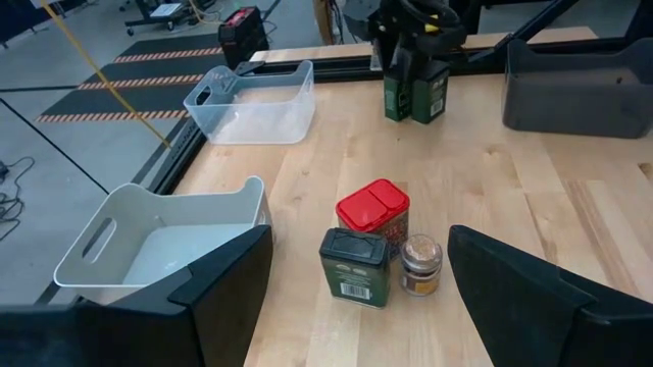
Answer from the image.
Q1. Quick check: width of the round jar? A rough figure will do. Tell me briefly.
A1. Maybe 35 mm.

Q2. How far back from the lens is the round jar? A rough figure will do. Tell me briefly.
A2. 303 mm from the camera.

